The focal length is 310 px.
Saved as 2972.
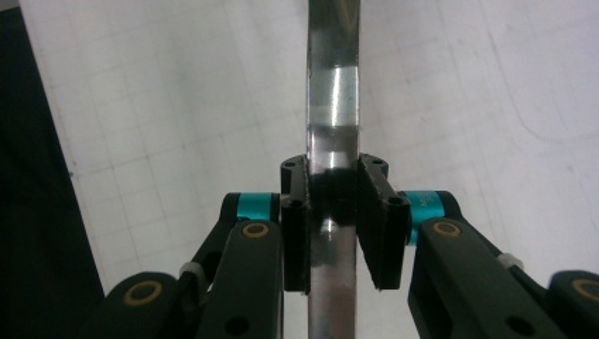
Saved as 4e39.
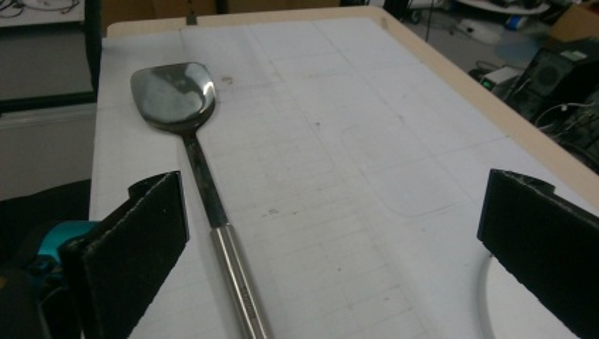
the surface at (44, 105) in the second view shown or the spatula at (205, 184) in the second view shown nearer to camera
The closer one is the spatula at (205, 184) in the second view shown.
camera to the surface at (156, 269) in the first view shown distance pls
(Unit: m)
I'd estimate 0.188 m.
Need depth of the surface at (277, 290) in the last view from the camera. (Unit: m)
It's 0.252 m away.
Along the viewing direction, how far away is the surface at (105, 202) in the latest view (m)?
0.293 m, roughly.
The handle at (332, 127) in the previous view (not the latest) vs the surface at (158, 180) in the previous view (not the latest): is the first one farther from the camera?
No.
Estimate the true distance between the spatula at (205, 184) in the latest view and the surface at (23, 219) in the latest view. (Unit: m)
Just about 0.288 m.
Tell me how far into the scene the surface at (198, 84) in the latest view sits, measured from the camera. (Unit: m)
Around 0.394 m.
